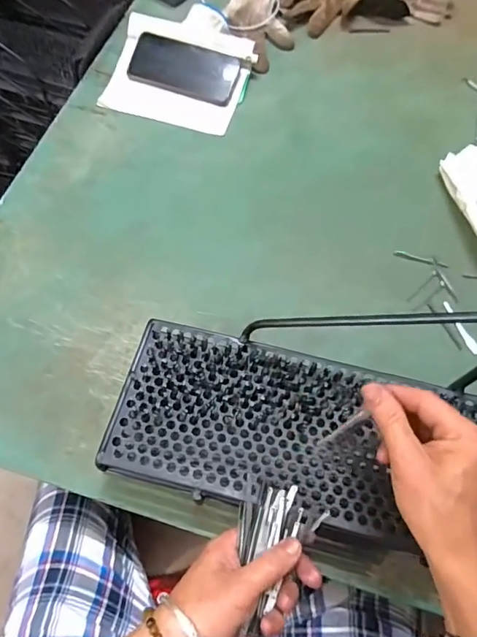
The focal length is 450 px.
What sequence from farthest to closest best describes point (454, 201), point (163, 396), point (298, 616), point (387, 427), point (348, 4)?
1. point (348, 4)
2. point (454, 201)
3. point (298, 616)
4. point (163, 396)
5. point (387, 427)

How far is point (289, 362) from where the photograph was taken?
426 millimetres

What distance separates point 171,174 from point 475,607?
57.0 centimetres

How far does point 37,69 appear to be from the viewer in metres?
0.96

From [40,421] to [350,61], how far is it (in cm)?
69.9

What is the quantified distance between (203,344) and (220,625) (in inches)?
8.90

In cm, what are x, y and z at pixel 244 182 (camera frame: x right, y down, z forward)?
(0.9, -18.6, 62.5)

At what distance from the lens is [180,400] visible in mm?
414

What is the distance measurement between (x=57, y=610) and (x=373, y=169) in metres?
0.64

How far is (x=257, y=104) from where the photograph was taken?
0.69m

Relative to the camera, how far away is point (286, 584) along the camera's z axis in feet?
1.12

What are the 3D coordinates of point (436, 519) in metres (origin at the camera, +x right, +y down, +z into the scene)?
(0.124, 0.126, 0.285)

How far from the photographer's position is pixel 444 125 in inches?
26.46

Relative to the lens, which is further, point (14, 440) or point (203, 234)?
point (203, 234)

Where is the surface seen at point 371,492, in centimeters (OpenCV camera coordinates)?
(11.2, 14.6, 38.2)

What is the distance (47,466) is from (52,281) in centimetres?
21.6

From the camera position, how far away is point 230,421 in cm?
40.9

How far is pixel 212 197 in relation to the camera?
620 mm

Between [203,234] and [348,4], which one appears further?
[348,4]

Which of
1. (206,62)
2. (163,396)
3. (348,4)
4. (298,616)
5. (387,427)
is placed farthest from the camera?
(348,4)

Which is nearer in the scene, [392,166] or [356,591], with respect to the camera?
[356,591]

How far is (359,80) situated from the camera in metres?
0.71

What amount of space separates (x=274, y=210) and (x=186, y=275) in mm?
147
